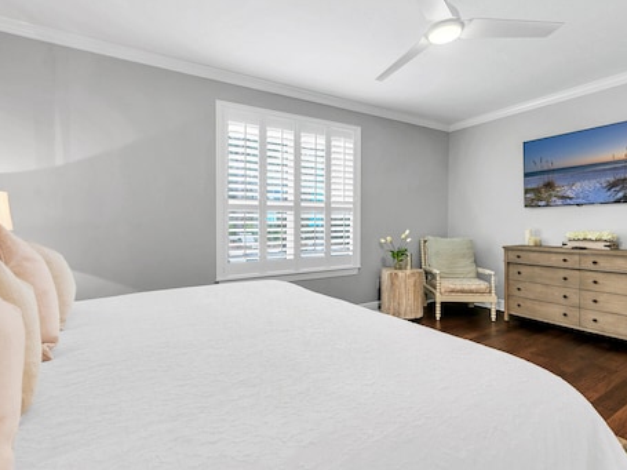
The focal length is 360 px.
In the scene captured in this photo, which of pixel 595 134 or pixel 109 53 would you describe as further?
pixel 595 134

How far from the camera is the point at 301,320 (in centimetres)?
150

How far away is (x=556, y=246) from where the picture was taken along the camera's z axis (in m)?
4.18

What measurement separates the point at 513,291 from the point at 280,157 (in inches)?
118

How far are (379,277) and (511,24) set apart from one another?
3009mm

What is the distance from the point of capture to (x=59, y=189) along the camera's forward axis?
110 inches

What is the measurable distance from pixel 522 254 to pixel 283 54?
320 centimetres

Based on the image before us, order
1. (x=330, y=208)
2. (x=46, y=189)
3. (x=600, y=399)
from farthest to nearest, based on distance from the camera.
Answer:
1. (x=330, y=208)
2. (x=46, y=189)
3. (x=600, y=399)

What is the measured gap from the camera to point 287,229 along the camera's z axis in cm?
388

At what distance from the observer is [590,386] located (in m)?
2.49

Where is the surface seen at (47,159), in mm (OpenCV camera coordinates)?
(-1999, -559, 2752)

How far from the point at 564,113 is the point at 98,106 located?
4.62m

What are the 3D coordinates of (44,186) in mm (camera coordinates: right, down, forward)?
(-2021, -353, 2740)

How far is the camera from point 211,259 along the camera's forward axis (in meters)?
3.44

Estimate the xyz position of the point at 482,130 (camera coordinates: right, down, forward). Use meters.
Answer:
(2.22, -1.36, 4.92)

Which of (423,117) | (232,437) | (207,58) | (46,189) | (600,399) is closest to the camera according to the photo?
(232,437)

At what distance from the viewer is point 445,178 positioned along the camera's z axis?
5327 millimetres

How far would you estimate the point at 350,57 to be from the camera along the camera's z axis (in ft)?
10.6

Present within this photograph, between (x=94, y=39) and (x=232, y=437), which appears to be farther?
(x=94, y=39)

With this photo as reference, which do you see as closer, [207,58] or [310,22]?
[310,22]

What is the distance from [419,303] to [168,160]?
10.1ft

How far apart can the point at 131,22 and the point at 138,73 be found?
19.6 inches

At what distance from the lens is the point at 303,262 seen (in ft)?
13.2
